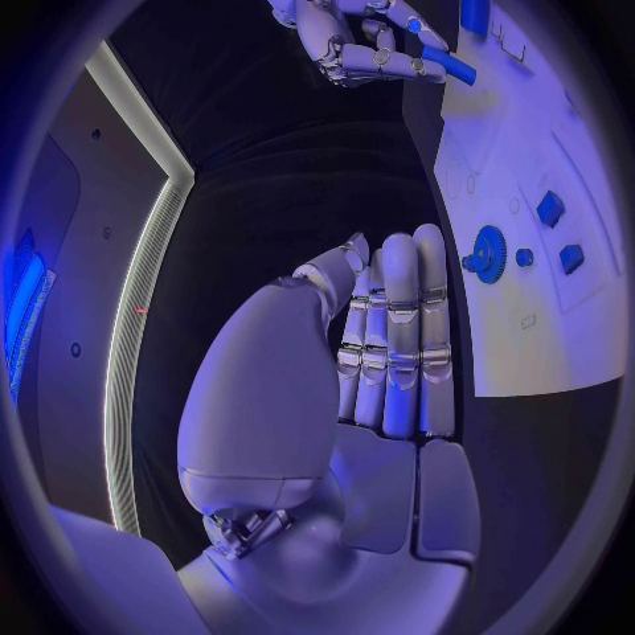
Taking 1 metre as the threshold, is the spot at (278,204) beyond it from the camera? no
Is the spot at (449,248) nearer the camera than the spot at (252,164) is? yes
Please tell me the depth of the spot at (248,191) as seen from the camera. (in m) 0.916 metres
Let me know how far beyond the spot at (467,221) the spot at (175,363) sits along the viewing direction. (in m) 0.541 metres
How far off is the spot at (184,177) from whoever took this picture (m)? 1.210 metres
